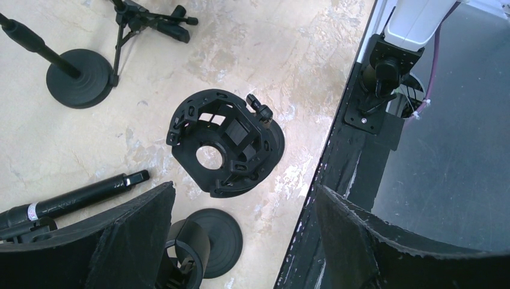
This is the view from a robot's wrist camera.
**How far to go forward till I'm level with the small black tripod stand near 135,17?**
367 mm.

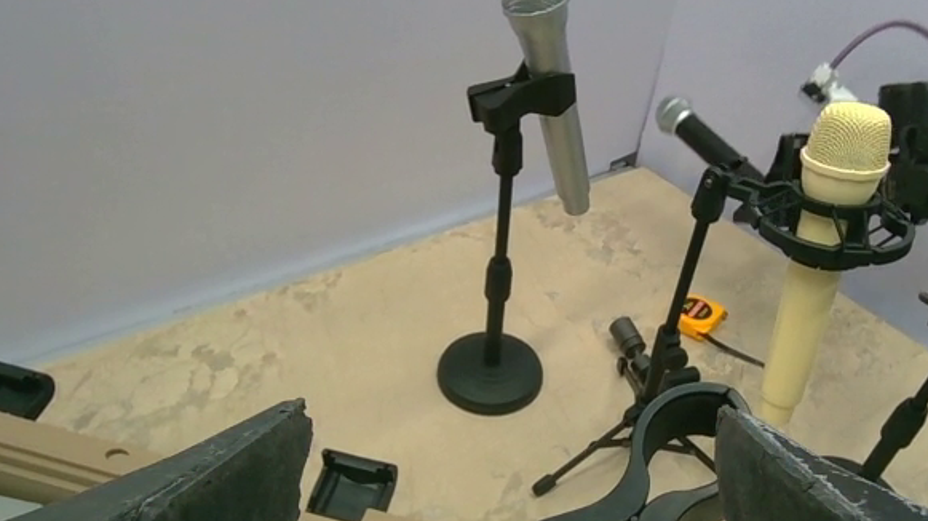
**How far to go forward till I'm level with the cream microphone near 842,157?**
244 mm.

